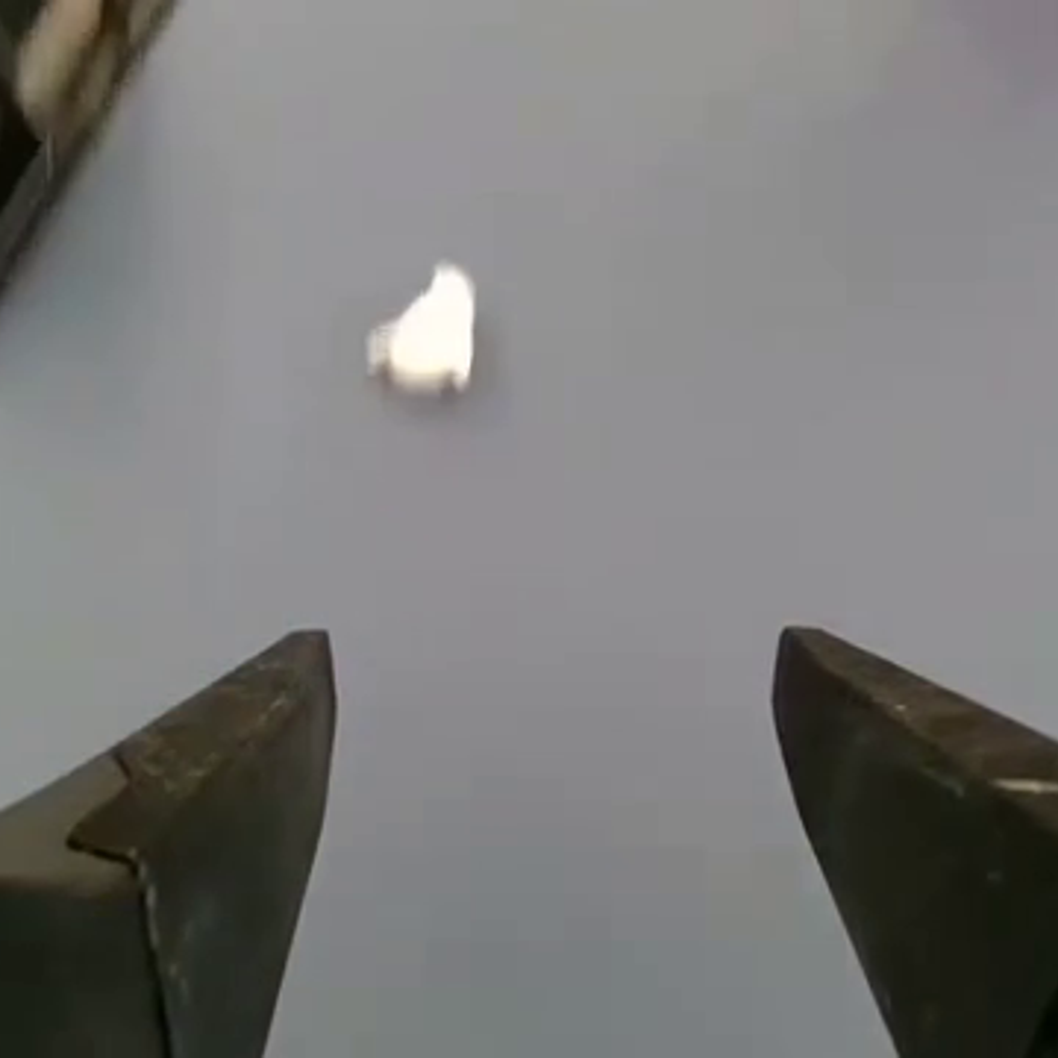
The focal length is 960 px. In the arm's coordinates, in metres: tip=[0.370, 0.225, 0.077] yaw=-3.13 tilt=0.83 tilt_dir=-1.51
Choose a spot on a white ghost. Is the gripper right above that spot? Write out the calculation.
White ghost: at (421, 351)
Where the gripper would land: (534, 809)
Offset right in the image ≈ -0.022 m
Offset up in the image ≈ 0.093 m
Image right, in the arm's axes = (cos(yaw), sin(yaw)) = (cos(-3.13), sin(-3.13)) = (-1.000, -0.012)
Image up, in the arm's axes = (-sin(yaw), cos(yaw)) = (0.012, -1.000)
Move = offset right × image right + offset up × image up = -0.022 × (-1.000, -0.012) + 0.093 × (0.012, -1.000) = (0.023, -0.093) m
Target = tip + move = (0.370, 0.225) + (0.023, -0.093) = (0.393, 0.132) m
Length of the move = √(0.023² + (-0.093)²) = 0.096 m
Lined up (within 0.02 m)? 0.096 ≥ 0.02, so no
